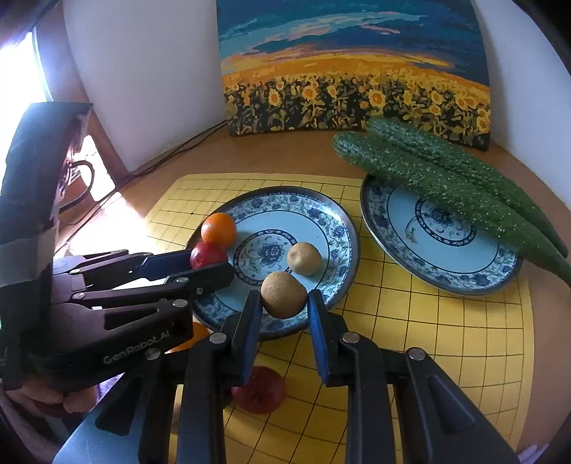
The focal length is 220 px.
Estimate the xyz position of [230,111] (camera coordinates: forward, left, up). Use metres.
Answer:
(0.358, 0.105, 0.245)

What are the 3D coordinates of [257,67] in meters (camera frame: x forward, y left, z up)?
(0.297, 0.051, 0.303)

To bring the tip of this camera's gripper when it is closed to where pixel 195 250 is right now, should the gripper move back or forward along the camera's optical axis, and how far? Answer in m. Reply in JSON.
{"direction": "forward", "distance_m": 0.029}

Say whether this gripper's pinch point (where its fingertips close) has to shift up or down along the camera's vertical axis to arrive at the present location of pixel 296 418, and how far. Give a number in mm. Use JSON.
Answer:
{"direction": "down", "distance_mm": 72}

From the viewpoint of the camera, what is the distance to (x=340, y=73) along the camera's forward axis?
267 millimetres

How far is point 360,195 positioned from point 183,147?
0.423m

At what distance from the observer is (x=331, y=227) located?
0.594 ft

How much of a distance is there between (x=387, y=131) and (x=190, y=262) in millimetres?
230

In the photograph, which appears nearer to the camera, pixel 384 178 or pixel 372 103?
pixel 384 178

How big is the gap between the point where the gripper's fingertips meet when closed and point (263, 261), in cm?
5.5

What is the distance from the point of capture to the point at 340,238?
0.559ft

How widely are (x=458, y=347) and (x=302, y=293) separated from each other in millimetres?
119

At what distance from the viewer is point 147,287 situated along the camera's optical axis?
0.313 ft

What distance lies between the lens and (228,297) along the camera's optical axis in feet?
0.525

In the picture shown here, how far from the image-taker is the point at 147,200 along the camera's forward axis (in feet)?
1.009

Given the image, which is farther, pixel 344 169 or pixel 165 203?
pixel 165 203

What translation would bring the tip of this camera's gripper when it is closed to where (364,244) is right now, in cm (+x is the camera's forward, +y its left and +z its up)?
(4.4, -6.3, 3.3)

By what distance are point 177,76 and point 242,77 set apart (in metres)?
0.168

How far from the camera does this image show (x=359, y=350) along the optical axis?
2.69 inches

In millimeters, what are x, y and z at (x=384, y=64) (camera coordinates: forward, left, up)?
(234, -153, 273)

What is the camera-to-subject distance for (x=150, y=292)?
3.62 inches

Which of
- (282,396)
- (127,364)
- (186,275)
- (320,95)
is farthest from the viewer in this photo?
(320,95)

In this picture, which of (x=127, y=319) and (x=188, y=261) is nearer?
(x=127, y=319)

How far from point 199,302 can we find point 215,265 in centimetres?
3.7

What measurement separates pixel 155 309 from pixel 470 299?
0.202 m

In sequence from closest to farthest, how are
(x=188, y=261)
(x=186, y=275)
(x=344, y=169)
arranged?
(x=186, y=275), (x=188, y=261), (x=344, y=169)

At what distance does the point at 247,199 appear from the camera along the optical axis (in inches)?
8.58
